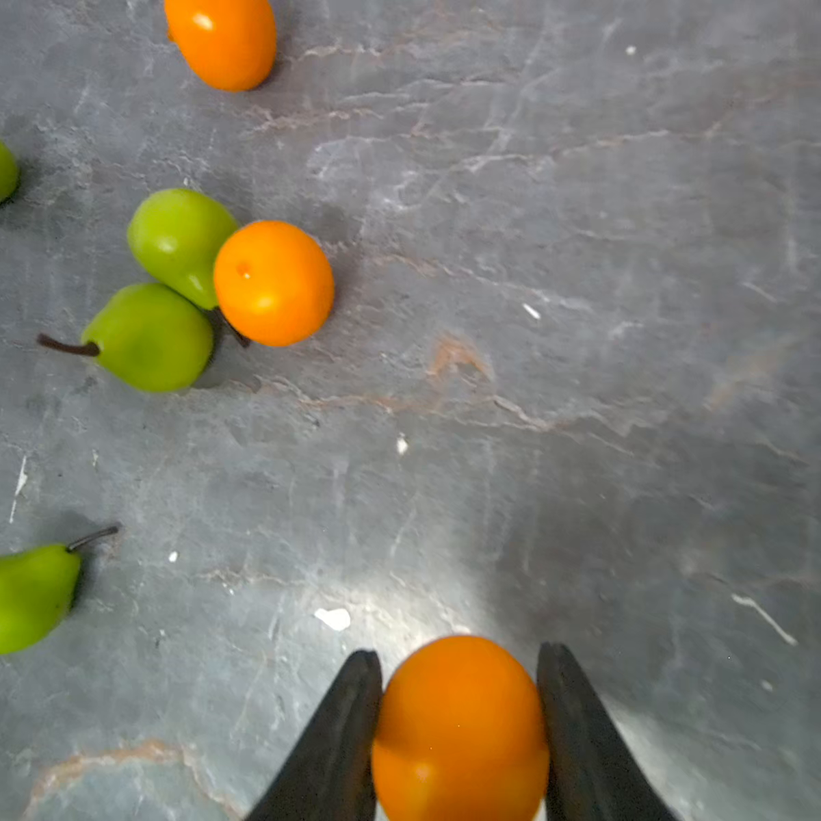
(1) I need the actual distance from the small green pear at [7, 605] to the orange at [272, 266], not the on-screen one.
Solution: 13.6cm
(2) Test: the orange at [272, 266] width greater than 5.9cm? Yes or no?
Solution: no
